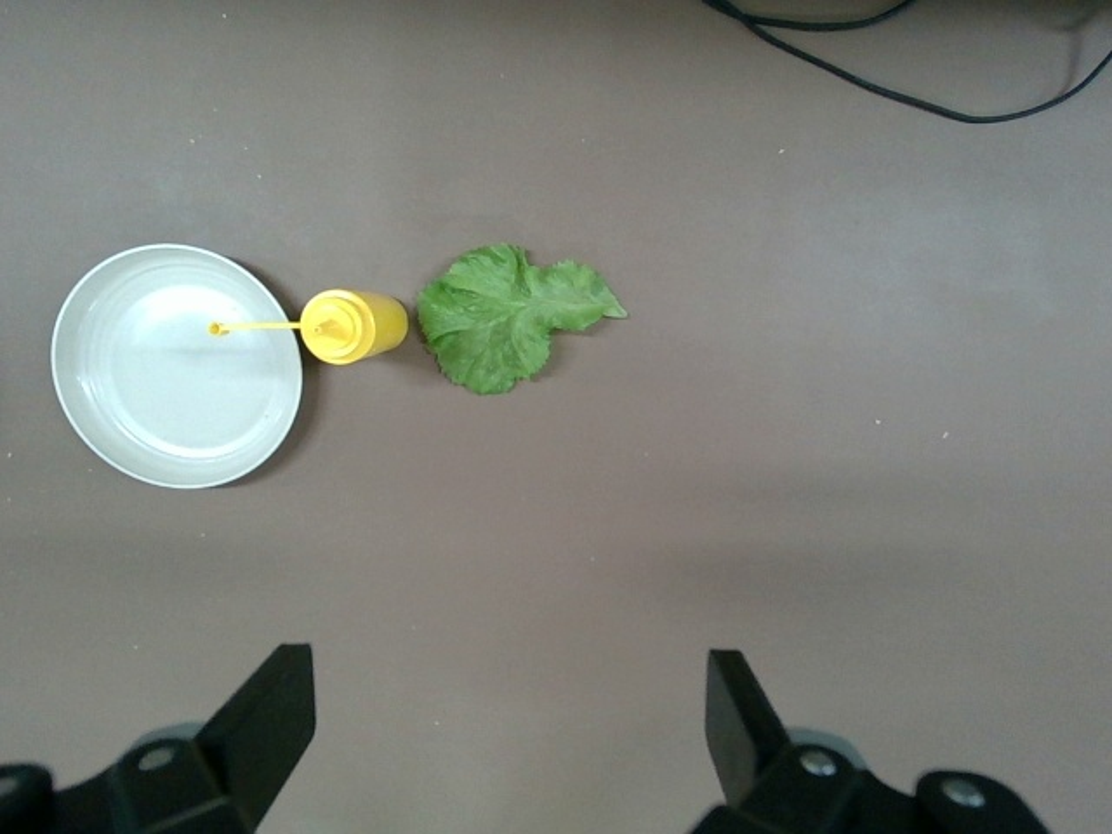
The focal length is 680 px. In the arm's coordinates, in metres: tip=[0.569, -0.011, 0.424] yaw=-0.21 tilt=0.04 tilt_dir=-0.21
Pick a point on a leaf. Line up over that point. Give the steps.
Leaf: at (489, 313)
Going straight down, the gripper lands at: (525, 432)
Offset right in the picture ≈ -0.029 m
Offset up in the picture ≈ 0.101 m
Picture right, in the arm's axes = (cos(yaw), sin(yaw)) = (cos(-0.21), sin(-0.21)) = (0.978, -0.208)
Picture up, in the arm's axes = (-sin(yaw), cos(yaw)) = (0.208, 0.978)
Move = offset right * picture right + offset up * picture up = -0.029 * (0.978, -0.208) + 0.101 * (0.208, 0.978) = (-0.007, 0.105) m
Goal = tip + move = (0.569, -0.011) + (-0.007, 0.105) = (0.562, 0.094) m
Distance to move = sqrt((-0.007)^2 + 0.105^2) = 0.105 m
Lined up before moving (within 0.02 m)? 0.105 >= 0.02, so no
